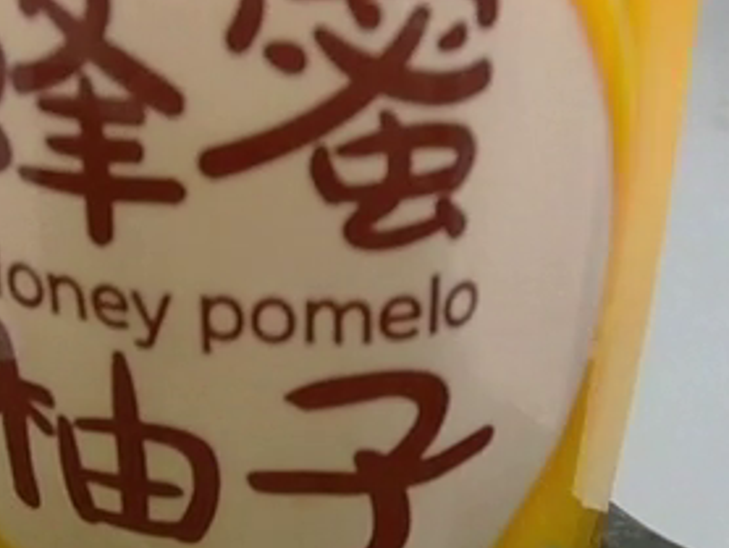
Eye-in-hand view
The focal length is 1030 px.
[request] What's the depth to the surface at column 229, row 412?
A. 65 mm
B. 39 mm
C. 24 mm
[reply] A.
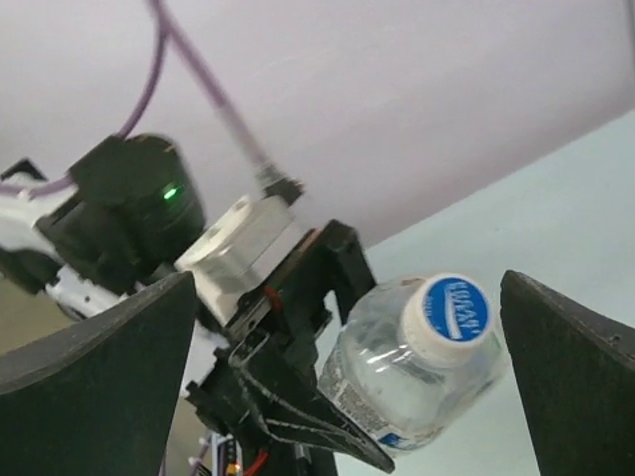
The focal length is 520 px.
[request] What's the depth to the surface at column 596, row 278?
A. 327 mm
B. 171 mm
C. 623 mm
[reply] C.
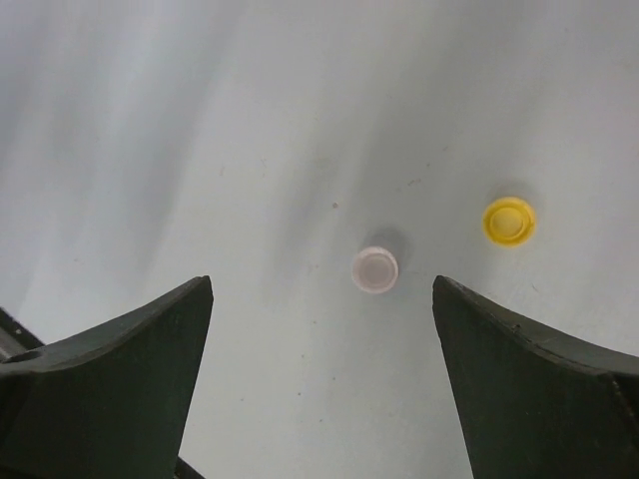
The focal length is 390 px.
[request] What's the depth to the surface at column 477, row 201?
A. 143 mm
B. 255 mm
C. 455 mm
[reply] B.
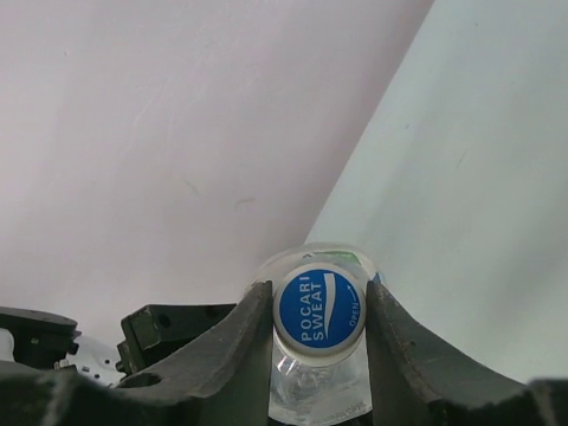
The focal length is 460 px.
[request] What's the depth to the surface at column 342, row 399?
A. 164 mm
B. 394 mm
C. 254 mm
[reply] A.
